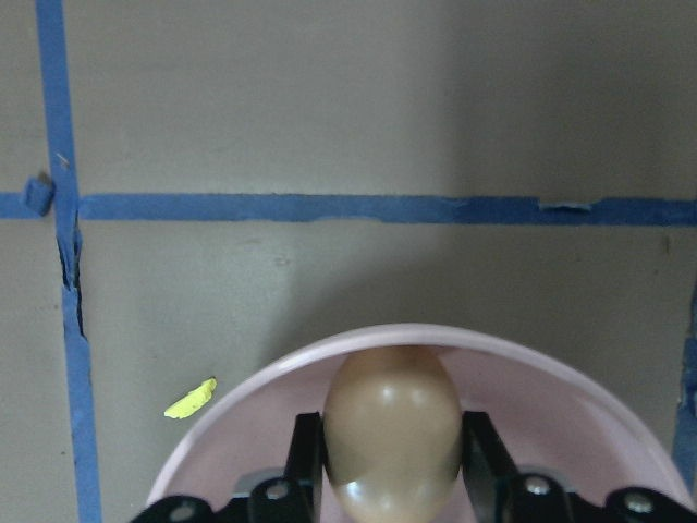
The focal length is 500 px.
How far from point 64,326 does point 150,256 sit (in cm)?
4.6

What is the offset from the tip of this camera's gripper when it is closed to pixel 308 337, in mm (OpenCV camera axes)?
(-29, -29, 34)

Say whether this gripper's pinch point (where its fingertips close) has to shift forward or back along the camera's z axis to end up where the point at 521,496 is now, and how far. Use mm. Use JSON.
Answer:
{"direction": "back", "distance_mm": 51}

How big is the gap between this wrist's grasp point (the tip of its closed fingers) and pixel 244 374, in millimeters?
68

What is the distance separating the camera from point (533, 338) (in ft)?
0.629

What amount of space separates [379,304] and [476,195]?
0.054 m

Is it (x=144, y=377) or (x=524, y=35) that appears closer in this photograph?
(x=524, y=35)

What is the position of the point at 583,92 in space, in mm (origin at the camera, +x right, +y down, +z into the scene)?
(82, -60, 178)

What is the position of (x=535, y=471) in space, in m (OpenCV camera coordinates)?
(0.043, 0.049, 0.119)

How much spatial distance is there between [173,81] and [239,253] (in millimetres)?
66

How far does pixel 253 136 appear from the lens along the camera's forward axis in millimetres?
184

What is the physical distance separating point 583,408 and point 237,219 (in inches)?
5.16

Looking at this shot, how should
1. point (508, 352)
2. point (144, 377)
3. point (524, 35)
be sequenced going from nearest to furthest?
point (508, 352), point (524, 35), point (144, 377)

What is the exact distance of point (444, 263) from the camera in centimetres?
18.9

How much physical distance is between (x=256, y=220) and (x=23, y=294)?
0.097 metres

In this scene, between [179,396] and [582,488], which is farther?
[179,396]

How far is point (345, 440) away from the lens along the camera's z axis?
0.488ft

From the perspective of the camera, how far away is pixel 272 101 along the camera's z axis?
0.182 metres

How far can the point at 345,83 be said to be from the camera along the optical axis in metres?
0.180

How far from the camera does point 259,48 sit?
179 millimetres

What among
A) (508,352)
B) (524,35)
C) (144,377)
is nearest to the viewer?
(508,352)

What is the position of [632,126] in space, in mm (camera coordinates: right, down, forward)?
(100, -48, 179)

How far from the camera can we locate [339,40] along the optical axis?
0.583ft

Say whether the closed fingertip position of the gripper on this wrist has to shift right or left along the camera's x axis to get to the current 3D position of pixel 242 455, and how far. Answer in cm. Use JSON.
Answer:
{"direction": "left", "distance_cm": 5.0}

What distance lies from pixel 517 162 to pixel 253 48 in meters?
0.103

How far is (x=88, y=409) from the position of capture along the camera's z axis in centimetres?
20.3

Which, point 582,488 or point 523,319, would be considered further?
point 523,319
